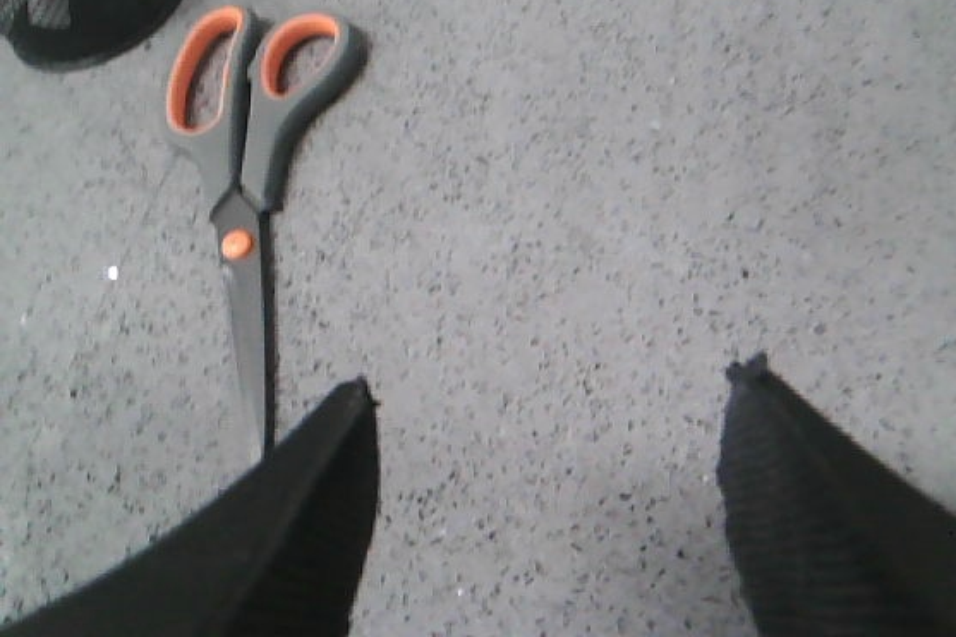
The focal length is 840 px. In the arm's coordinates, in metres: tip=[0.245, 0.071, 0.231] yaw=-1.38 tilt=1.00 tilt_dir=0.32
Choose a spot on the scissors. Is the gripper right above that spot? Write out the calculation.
Scissors: at (242, 148)
Where the gripper would land: (662, 603)
Gap right in the picture ≈ -0.137 m
Gap up in the picture ≈ 0.161 m
Picture right, in the arm's axes = (cos(yaw), sin(yaw)) = (cos(-1.38), sin(-1.38)) = (0.190, -0.982)
Picture up, in the arm's axes = (-sin(yaw), cos(yaw)) = (0.982, 0.190)
Move = gap right · picture right + gap up · picture up = -0.137 · (0.190, -0.982) + 0.161 · (0.982, 0.190) = (0.132, 0.165) m
New position = tip + move = (0.245, 0.071) + (0.132, 0.165) = (0.377, 0.236) m
Length of the move = √(0.132² + 0.165²) = 0.211 m
Lined up (within 0.02 m)? 0.211 ≥ 0.02, so no
